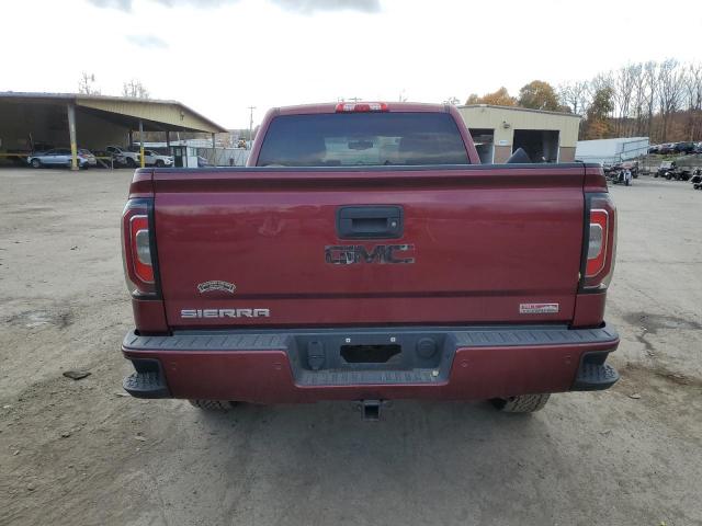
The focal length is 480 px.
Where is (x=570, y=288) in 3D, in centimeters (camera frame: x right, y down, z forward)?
(110, 13, 241)

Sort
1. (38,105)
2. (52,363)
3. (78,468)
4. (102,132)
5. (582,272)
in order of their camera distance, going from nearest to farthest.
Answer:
(582,272), (78,468), (52,363), (38,105), (102,132)

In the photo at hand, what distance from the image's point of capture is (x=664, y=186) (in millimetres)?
32562

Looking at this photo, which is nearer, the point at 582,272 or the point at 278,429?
the point at 582,272

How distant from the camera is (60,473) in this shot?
293cm

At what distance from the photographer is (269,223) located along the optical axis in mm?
2344

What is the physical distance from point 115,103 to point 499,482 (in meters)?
40.0

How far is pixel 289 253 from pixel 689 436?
9.99 feet

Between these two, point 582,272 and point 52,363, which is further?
point 52,363

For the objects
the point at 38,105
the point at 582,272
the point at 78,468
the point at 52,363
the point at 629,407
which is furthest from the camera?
the point at 38,105

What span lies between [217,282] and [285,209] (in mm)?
497

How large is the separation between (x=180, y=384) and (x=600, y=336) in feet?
6.91

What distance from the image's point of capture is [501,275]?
2402mm

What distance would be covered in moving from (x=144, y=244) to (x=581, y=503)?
8.90 feet

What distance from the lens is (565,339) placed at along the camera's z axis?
238 cm

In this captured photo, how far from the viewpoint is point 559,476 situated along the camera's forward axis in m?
2.91

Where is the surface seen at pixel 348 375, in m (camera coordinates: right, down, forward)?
(-0.01, 0.57, 2.44)

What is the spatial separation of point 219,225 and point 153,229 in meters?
0.32

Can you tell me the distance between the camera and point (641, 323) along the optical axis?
553 cm

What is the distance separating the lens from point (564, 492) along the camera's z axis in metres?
2.76

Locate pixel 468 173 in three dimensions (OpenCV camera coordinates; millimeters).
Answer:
(571, -433, 2340)

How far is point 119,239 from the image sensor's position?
10.5 metres

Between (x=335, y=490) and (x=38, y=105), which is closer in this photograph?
(x=335, y=490)
